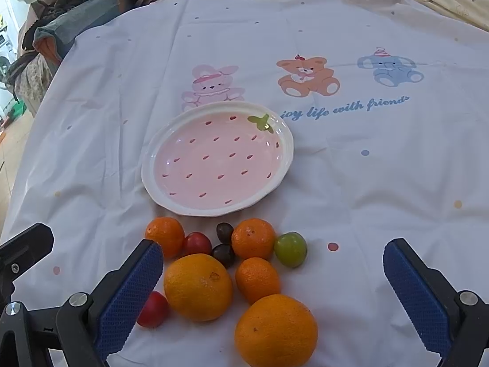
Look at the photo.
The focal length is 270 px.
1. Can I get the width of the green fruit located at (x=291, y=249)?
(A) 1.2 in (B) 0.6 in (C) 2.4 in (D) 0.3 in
A
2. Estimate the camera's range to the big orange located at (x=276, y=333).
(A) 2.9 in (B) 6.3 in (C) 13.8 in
B
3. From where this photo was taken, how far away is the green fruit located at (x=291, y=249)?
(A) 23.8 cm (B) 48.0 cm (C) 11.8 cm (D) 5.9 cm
A
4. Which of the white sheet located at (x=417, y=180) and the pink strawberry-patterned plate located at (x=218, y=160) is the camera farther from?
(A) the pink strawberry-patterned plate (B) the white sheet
A
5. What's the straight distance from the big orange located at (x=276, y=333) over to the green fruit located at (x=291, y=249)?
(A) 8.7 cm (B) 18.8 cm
A
